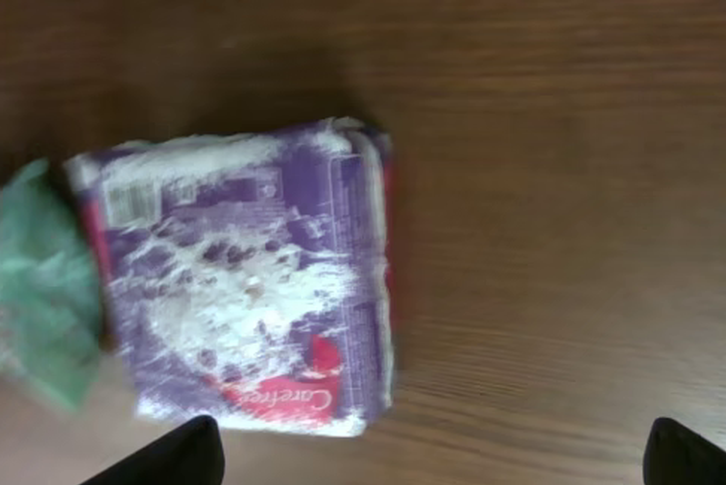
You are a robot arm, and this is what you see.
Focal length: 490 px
<question>Tell me the gap between the fingertips and the green packet at column 42, row 282. (Unit: m) Reply in plain English.</question>
<answer>From the end effector fingertips to the green packet at column 42, row 282 it is 0.246 meters.</answer>
